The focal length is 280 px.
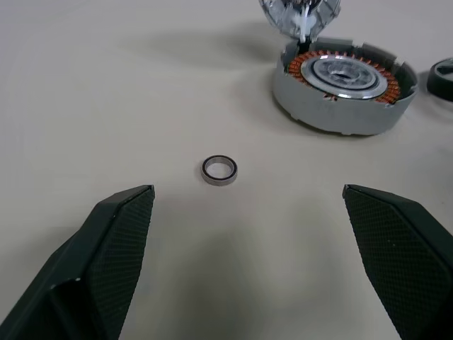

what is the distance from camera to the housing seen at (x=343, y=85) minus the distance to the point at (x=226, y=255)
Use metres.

0.060m

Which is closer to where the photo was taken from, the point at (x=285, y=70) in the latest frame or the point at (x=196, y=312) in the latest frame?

The point at (x=196, y=312) in the latest frame

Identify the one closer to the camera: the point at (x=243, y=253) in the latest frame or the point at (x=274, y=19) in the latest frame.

The point at (x=243, y=253) in the latest frame

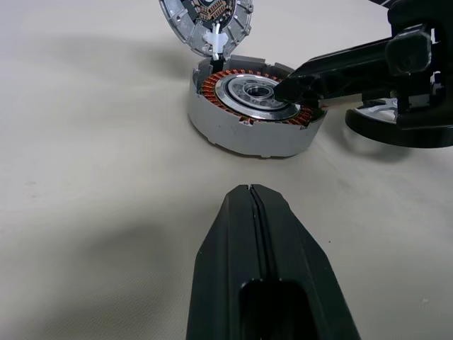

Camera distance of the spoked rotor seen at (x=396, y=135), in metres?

0.176m

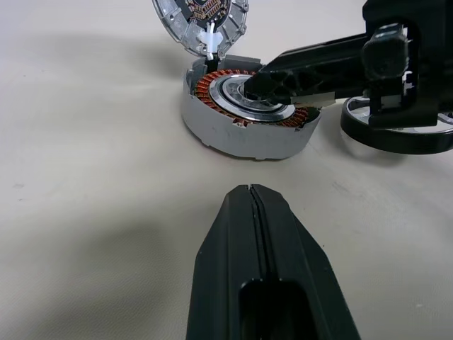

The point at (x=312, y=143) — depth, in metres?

0.208m

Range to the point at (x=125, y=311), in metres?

0.101m

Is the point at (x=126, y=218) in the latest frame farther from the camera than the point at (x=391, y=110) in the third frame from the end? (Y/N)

N

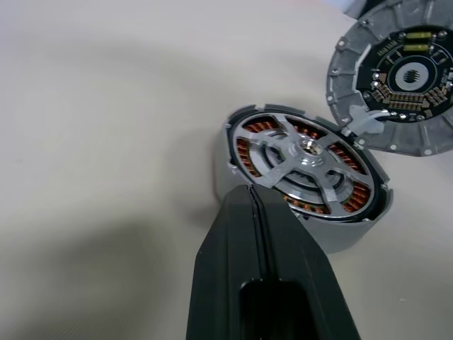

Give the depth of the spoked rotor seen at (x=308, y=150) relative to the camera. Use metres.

0.164m

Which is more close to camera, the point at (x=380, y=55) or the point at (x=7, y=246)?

The point at (x=7, y=246)

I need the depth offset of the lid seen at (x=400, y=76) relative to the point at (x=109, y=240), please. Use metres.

0.035m

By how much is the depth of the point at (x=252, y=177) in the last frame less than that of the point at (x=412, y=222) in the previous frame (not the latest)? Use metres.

0.037m

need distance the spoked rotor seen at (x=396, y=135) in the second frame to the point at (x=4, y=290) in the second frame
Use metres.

0.216m

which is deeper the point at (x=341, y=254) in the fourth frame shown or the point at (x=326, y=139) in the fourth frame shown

The point at (x=326, y=139) in the fourth frame shown

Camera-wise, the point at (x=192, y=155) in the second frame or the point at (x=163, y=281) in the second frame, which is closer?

The point at (x=163, y=281) in the second frame

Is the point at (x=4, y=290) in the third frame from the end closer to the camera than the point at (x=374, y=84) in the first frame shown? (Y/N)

Y

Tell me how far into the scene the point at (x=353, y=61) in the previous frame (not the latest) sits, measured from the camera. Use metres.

0.130m

